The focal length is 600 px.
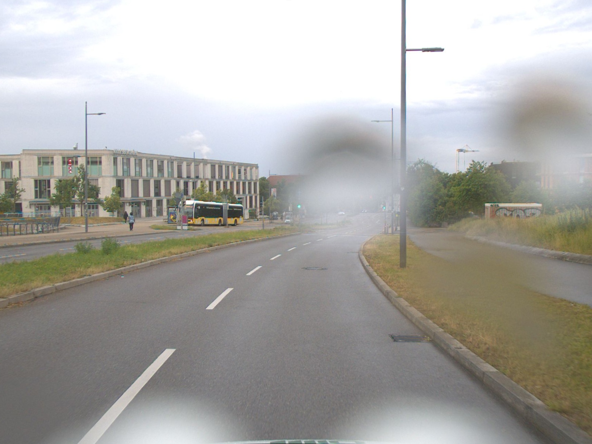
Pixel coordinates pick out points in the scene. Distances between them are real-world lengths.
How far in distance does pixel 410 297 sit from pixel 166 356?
18.5 ft

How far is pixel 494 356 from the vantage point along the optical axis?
6402 millimetres

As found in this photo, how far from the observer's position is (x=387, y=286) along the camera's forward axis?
13.1 metres

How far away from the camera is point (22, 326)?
325 inches

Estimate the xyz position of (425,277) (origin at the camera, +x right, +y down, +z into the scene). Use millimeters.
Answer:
(3084, 1267, 14301)

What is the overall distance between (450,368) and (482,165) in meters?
65.8

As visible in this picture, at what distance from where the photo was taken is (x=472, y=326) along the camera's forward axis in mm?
8068

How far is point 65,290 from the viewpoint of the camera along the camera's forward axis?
11.9 metres

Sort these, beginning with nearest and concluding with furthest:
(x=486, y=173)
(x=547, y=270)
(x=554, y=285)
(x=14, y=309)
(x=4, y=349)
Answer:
1. (x=4, y=349)
2. (x=14, y=309)
3. (x=554, y=285)
4. (x=547, y=270)
5. (x=486, y=173)

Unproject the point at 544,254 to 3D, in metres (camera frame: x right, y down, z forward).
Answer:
(8.63, 1.06, 20.89)

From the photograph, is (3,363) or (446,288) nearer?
(3,363)

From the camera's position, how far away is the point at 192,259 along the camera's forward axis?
70.2ft

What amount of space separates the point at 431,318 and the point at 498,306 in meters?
1.49

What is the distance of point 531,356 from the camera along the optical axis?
632 centimetres

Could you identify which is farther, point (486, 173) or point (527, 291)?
point (486, 173)

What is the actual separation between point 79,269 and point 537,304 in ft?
34.4

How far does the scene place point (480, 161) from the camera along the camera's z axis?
226ft

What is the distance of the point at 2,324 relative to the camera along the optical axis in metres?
8.34

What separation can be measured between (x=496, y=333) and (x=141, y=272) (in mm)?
10995

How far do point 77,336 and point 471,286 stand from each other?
8.04 metres

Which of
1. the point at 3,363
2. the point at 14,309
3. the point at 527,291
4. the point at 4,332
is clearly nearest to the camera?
the point at 3,363

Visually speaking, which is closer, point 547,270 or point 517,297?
point 517,297

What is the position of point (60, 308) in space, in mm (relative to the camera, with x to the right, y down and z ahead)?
(-3874, 1364, 9783)
